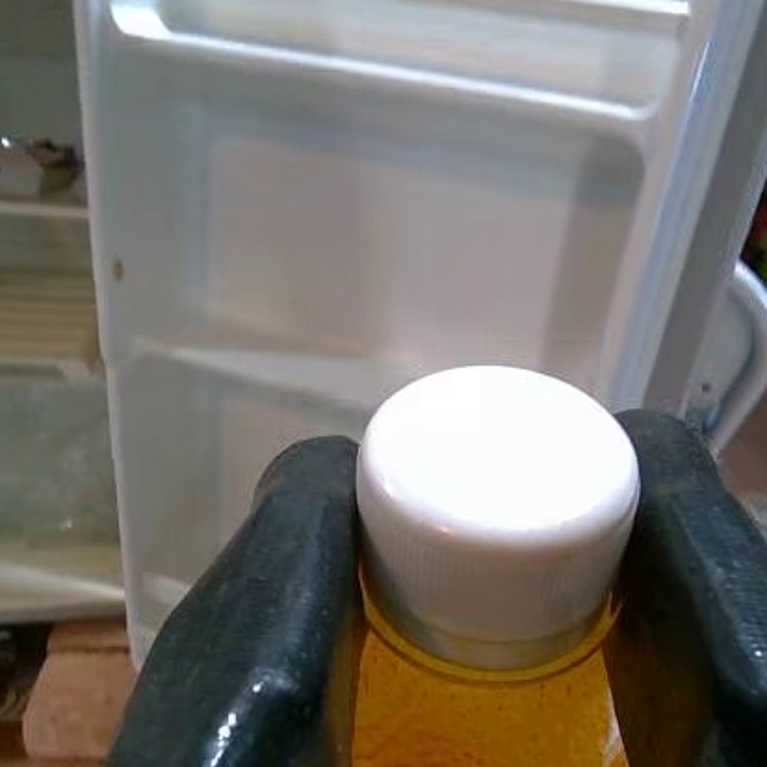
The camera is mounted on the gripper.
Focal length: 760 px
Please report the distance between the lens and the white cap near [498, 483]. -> I'd say 7 centimetres.
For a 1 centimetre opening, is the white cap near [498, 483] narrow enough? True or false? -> false
